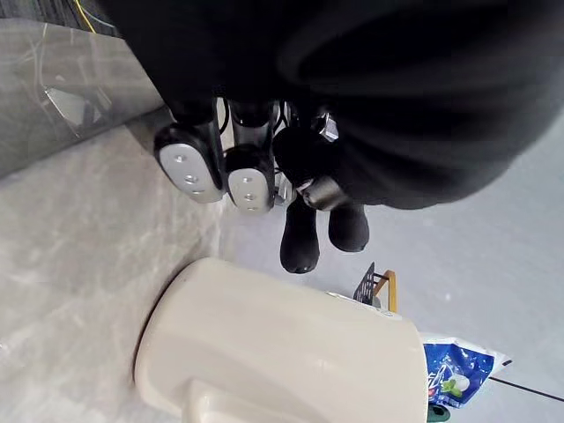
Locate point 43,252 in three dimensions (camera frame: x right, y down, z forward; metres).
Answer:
(-0.051, 0.007, 0.056)

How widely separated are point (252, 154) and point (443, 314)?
2.270 ft

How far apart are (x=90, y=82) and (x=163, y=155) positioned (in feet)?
0.288

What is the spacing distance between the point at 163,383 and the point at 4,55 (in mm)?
172

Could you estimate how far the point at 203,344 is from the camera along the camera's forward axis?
9.1 centimetres

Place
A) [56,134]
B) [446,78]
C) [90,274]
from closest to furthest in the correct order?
[446,78], [90,274], [56,134]

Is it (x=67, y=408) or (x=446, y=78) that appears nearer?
(x=446, y=78)

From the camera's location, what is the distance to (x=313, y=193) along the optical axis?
84 millimetres

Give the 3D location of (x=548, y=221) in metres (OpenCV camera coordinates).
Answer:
(0.738, 0.001, 0.752)

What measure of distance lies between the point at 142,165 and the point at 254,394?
0.260 ft

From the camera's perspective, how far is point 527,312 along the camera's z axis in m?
0.633

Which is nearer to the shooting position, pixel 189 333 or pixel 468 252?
pixel 189 333

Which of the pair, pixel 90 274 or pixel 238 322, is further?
pixel 238 322

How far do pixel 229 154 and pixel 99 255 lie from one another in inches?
1.85

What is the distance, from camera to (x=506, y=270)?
0.683 meters

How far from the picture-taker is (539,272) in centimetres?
67.4

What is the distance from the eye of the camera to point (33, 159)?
0.168ft

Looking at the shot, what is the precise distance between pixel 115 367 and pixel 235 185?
0.232 feet

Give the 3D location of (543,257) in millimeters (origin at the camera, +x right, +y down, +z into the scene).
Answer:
(665, 96, 693)

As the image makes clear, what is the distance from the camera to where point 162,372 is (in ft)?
0.297

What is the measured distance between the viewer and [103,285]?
73 millimetres

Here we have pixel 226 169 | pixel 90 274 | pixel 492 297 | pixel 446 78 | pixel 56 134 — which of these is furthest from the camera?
pixel 492 297

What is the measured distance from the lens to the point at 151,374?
0.091 metres
